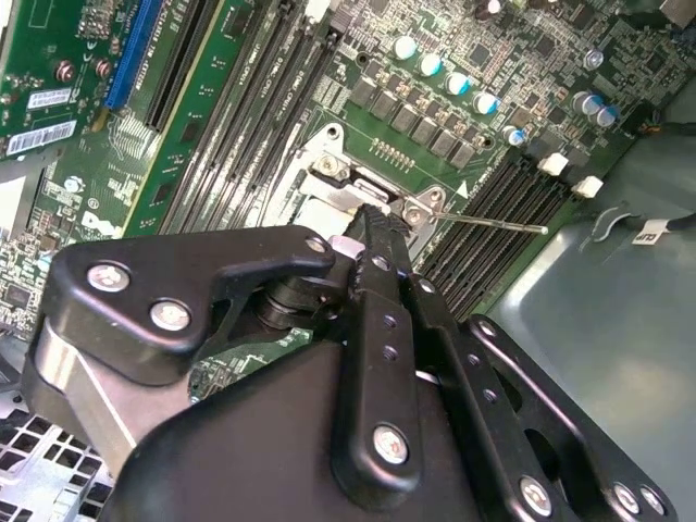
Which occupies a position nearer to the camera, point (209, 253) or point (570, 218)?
point (209, 253)

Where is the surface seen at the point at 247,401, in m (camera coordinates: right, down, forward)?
(-0.015, 0.022, 0.065)

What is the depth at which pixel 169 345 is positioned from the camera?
0.210 feet

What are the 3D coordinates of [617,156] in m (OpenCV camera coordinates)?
(0.124, -0.047, 0.195)

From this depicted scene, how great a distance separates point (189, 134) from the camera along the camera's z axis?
175 millimetres

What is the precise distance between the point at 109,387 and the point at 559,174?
0.183m

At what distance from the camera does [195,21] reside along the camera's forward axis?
0.165m

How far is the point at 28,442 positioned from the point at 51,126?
0.216 meters

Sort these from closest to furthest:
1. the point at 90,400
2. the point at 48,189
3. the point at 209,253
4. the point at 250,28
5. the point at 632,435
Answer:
1. the point at 90,400
2. the point at 209,253
3. the point at 632,435
4. the point at 250,28
5. the point at 48,189

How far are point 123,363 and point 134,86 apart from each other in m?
0.158

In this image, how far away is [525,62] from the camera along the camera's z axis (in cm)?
17.8

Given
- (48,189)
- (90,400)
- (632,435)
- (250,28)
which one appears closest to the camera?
(90,400)

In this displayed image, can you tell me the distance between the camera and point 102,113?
0.178m

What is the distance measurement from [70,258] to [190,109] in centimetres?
11.3

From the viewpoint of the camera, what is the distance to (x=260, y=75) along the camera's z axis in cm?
17.8

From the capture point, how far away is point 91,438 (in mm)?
67

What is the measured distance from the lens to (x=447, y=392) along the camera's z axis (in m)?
0.088

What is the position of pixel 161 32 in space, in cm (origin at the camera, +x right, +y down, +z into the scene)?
(-7.5, -9.2, 17.3)

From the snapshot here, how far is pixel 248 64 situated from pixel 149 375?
0.148 meters

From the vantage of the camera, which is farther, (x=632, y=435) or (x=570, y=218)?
(x=570, y=218)

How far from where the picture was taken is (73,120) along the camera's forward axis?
0.519 ft

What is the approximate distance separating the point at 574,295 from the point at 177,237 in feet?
0.563

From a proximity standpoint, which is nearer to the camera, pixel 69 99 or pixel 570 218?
pixel 69 99
